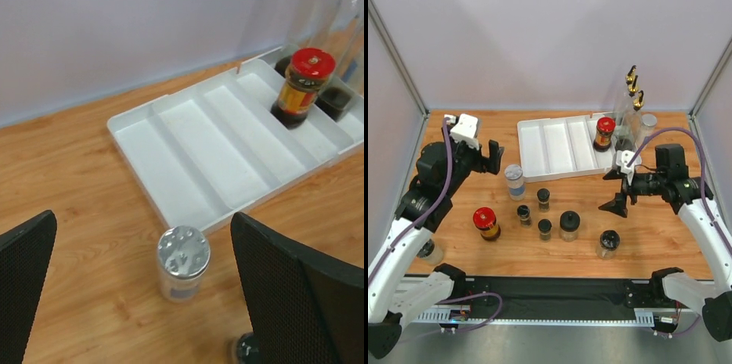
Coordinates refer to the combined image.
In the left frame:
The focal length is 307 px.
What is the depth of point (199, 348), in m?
0.405
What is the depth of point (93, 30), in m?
0.551
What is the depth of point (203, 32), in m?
0.636
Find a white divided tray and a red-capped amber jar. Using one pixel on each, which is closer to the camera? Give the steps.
White divided tray: at (148, 156), depth ≈ 56.8 cm
Red-capped amber jar: at (305, 85), depth ≈ 48.8 cm
Depths: 48.8 < 56.8
Answer: red-capped amber jar
